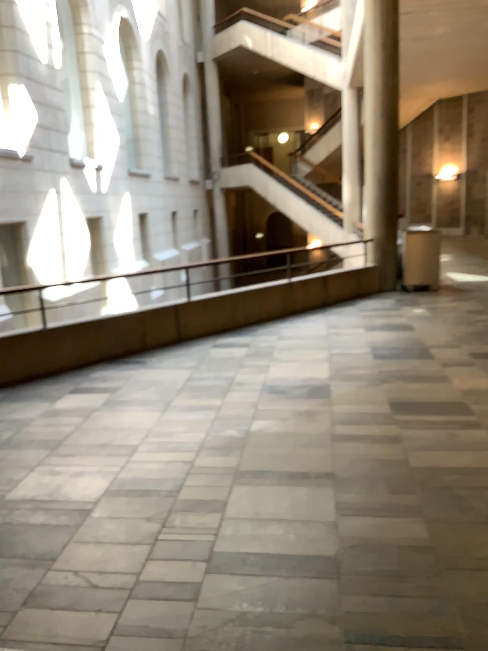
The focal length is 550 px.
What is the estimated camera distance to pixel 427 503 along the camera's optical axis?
2922mm

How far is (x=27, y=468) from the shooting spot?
11.7 ft

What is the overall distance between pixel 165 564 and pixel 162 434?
4.91 ft

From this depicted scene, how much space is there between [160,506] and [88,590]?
697 mm

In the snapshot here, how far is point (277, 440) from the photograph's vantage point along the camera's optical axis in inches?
150

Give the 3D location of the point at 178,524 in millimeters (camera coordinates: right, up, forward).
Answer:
(-341, -1076, 2865)

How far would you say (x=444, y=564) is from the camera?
2.44m

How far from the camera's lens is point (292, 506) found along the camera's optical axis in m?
2.97

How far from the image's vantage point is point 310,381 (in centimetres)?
498

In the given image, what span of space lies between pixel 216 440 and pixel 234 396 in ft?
2.85

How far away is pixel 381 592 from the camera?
2.30 metres

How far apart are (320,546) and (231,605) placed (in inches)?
21.9

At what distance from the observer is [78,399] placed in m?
4.80

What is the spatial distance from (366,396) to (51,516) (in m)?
2.61

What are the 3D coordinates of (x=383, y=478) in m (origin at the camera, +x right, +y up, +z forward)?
(0.82, -0.93, 3.20)

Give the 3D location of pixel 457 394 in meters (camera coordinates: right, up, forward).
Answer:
(1.77, -0.62, 4.50)

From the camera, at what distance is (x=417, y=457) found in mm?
3430
